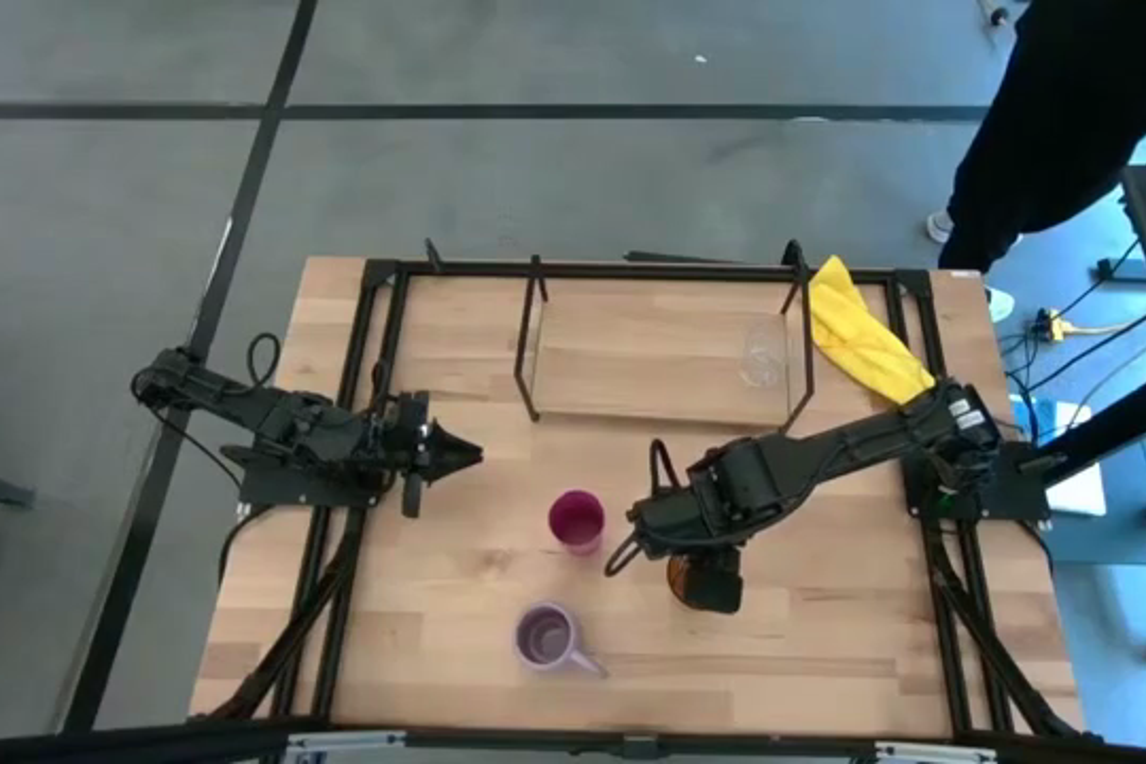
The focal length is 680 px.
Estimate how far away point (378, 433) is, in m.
0.87
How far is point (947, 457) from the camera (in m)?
0.66
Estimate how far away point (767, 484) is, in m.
0.60
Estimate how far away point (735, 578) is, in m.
0.74
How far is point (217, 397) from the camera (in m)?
0.86
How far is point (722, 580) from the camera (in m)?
0.74
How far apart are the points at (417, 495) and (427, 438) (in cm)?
10.9
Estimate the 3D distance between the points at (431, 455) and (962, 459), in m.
0.62
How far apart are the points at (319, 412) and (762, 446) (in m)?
0.51
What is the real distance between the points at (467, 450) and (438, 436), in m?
0.05
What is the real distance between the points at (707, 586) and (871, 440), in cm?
24.4
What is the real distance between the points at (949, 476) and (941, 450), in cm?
28.1
